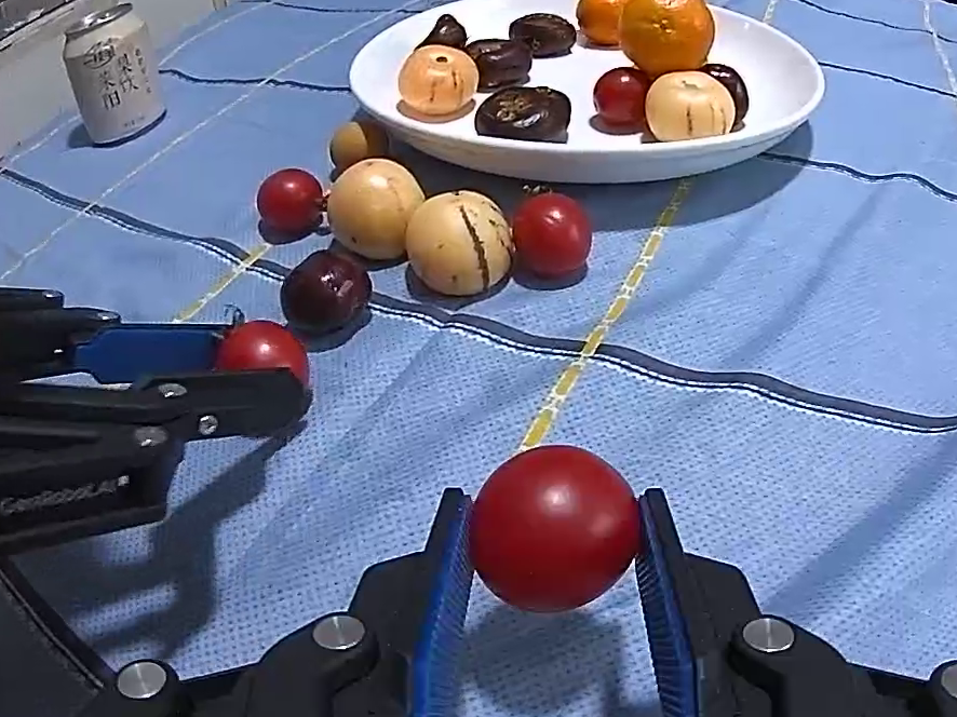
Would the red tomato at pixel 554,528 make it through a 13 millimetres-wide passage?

Nope.

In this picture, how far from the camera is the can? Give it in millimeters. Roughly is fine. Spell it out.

Three hundred thirty-nine millimetres.

